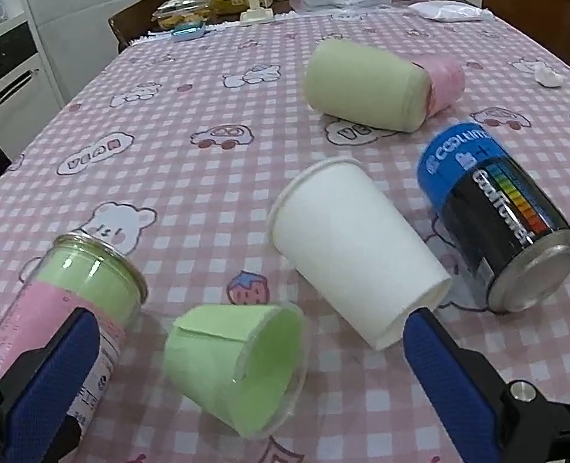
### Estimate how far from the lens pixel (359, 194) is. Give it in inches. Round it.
8 in.

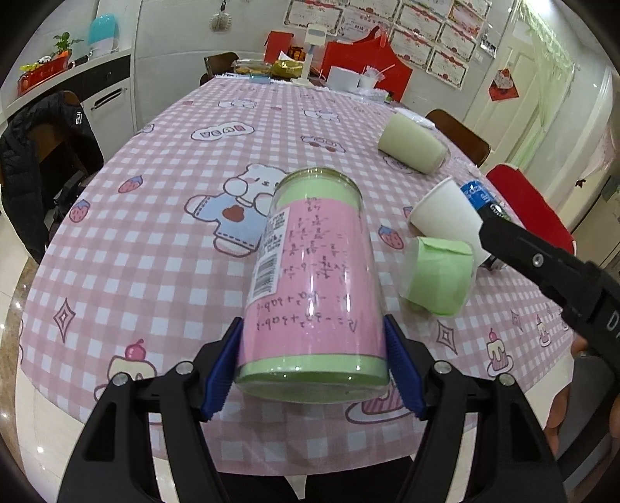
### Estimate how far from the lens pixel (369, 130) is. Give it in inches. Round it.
18 in.

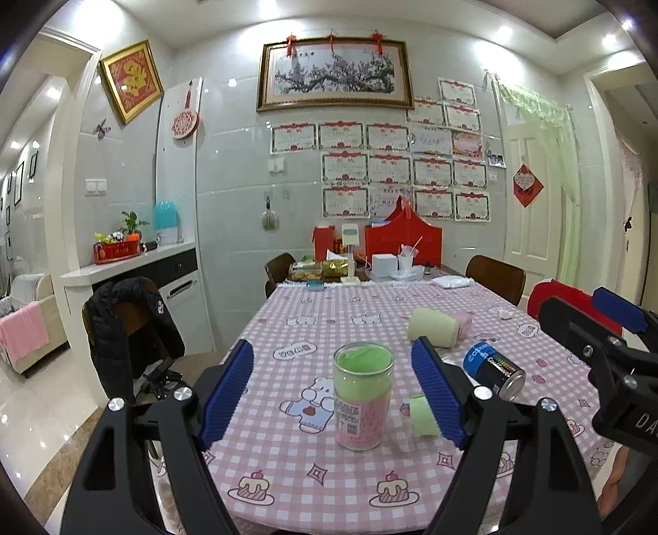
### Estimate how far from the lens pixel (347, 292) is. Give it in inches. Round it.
36 in.

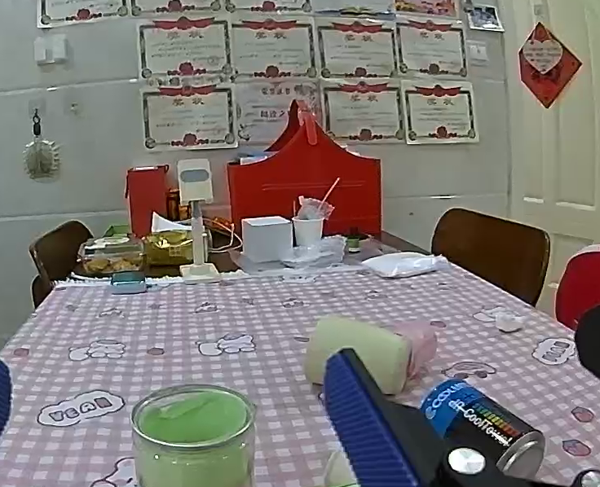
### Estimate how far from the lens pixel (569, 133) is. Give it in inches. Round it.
89 in.

